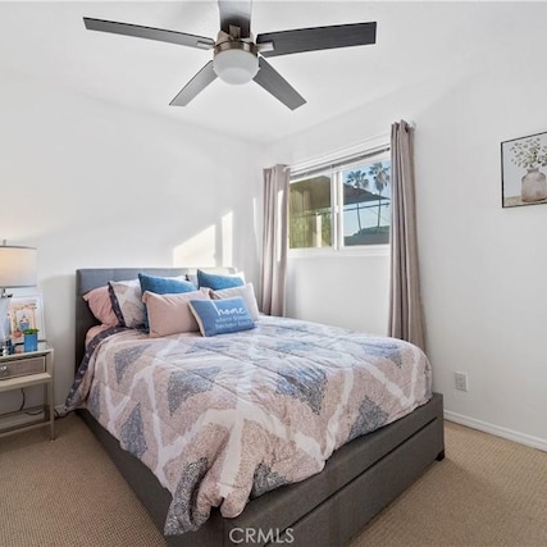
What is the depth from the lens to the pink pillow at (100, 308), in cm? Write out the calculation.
Opposite edges: (97, 287), (109, 326)
Actual size parallel to the image plane ≈ 32.0 cm
Apparent size = √((109 - 97)² + (326 - 287)²) = 41 px
Focal length ≈ 350 px
Distance from the camera = focal length × actual size / apparent size = 350 × 32.0 / 41 = 273.2 cm
